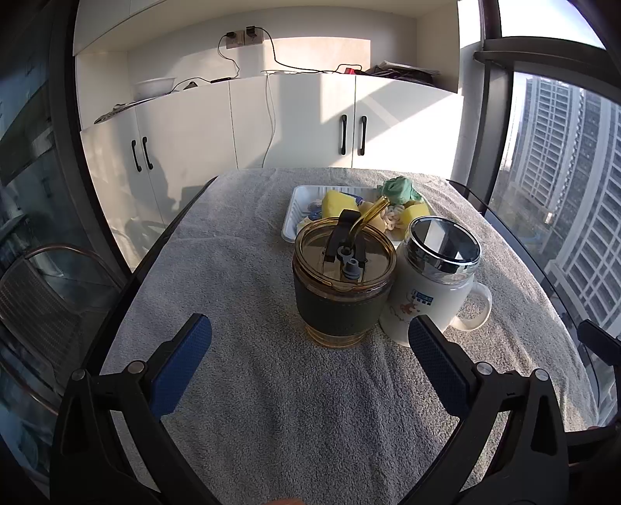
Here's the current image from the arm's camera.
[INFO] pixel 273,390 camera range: 0.198 m
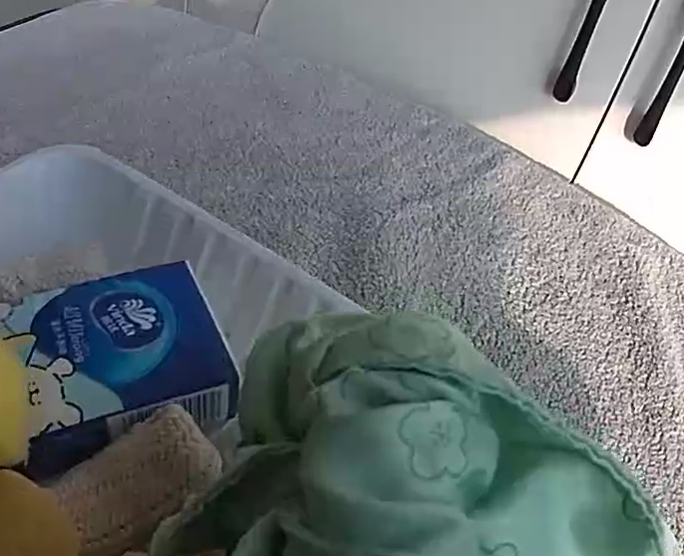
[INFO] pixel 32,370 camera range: 0.151 m
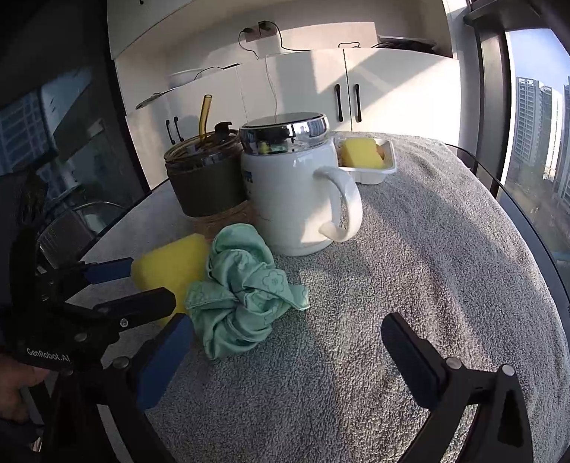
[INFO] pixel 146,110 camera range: 0.883 m
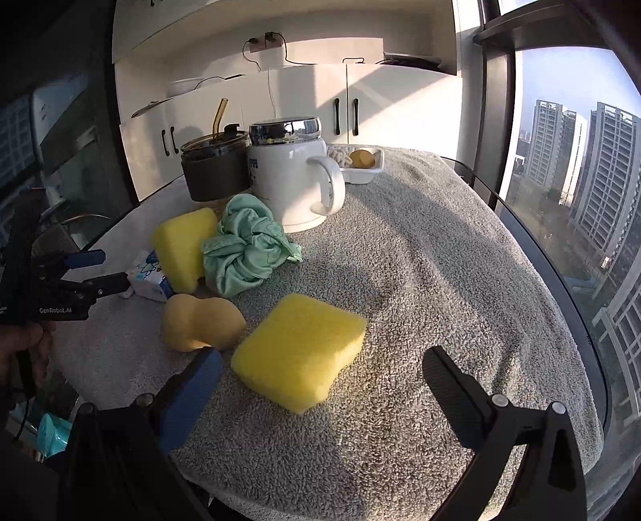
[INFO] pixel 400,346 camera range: 0.152 m
